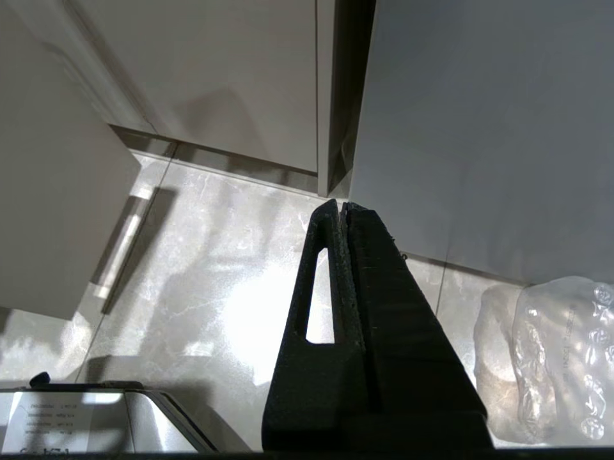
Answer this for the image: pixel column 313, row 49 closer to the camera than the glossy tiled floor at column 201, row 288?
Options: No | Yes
Yes
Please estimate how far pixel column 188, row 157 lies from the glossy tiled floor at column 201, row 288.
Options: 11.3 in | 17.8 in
11.3 in
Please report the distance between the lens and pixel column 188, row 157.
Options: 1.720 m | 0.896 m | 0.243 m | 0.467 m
0.896 m
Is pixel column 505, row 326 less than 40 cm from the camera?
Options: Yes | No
No
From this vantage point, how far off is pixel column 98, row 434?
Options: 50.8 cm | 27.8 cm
50.8 cm
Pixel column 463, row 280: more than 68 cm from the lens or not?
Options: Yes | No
Yes
